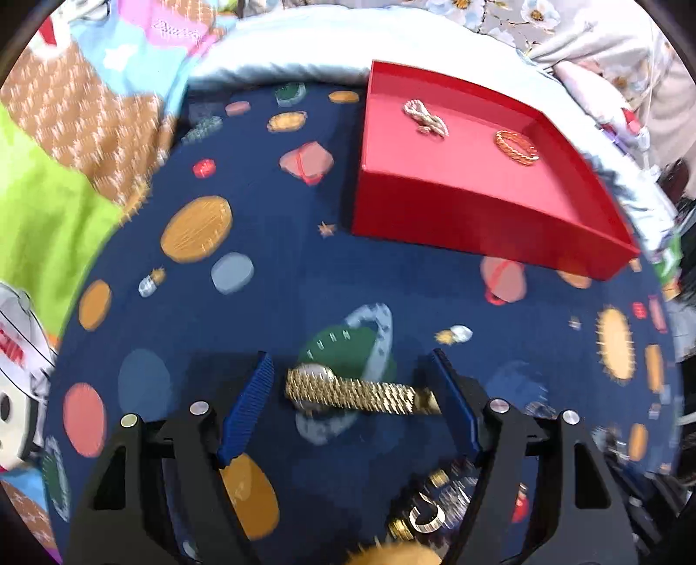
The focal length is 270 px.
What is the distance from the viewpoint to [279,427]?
0.347ft

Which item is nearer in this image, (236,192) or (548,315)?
(548,315)

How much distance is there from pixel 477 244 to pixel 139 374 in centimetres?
21.1

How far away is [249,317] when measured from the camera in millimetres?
130

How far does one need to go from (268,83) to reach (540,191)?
1.165 feet

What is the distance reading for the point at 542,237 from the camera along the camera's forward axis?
13.3 centimetres

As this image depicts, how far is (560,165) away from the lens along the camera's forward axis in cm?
22.0

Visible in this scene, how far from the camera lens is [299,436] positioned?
0.105 m

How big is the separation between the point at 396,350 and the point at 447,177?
0.149 meters

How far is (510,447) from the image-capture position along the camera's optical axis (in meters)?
0.051

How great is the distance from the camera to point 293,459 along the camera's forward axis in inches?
3.91

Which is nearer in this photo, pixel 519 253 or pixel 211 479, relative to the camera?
pixel 211 479

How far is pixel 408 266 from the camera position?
0.495 ft

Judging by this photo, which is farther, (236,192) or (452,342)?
(236,192)

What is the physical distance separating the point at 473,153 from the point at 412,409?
23.6 cm

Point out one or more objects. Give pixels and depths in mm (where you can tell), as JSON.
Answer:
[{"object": "tray", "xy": [479, 217], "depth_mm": 129}, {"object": "gold mesh watch", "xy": [357, 393]}]

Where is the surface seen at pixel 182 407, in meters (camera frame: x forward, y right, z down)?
(0.103, -0.082, 0.062)

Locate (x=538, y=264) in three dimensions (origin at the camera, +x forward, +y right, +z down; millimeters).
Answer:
(158, 137, -13)
